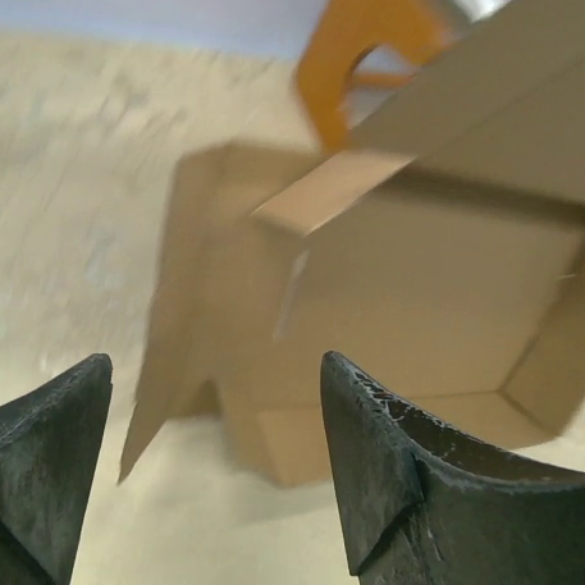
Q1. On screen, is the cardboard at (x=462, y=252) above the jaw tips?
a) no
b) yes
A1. b)

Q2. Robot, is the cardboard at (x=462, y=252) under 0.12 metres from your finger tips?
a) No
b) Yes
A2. a)

